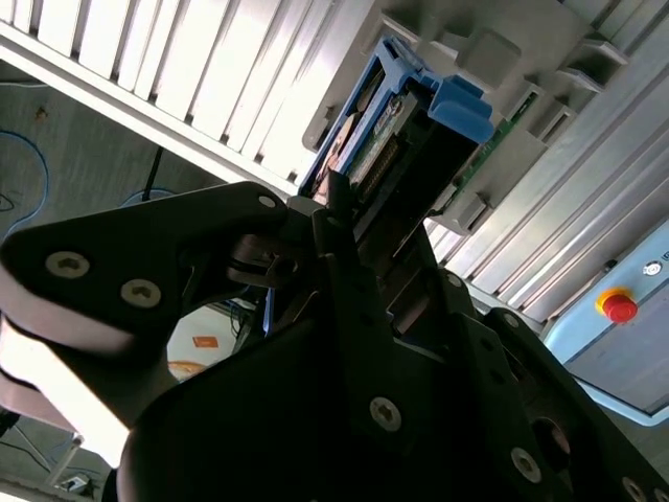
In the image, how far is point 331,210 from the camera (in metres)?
0.13

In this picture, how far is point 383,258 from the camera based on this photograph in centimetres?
14.4

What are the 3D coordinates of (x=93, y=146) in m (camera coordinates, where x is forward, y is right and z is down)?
(1.311, -0.766, -0.324)

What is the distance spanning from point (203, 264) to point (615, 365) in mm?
554

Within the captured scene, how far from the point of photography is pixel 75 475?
2082mm

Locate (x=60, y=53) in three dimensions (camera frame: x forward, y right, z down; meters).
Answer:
(0.396, -0.264, -0.188)

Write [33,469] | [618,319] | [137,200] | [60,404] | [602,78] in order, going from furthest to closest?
[33,469] > [137,200] > [618,319] > [602,78] > [60,404]

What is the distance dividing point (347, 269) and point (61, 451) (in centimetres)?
264.7

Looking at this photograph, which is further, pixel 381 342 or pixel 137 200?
pixel 137 200

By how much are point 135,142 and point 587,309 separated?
1294 millimetres

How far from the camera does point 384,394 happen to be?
71 mm

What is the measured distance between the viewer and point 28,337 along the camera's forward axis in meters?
0.07

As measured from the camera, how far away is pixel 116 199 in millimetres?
1403

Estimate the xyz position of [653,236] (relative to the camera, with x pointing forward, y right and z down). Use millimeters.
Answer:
(405, 317, -11)

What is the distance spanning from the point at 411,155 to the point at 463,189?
1.020ft

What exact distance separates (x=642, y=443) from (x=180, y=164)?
2240 mm

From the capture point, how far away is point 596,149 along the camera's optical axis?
1.309 feet

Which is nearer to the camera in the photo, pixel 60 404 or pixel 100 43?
pixel 60 404

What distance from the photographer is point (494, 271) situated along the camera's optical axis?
478 millimetres

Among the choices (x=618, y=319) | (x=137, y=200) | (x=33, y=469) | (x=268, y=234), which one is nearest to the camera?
(x=268, y=234)

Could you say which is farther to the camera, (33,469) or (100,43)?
(33,469)

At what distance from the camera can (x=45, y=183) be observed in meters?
1.40

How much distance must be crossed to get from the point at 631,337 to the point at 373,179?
1.572ft
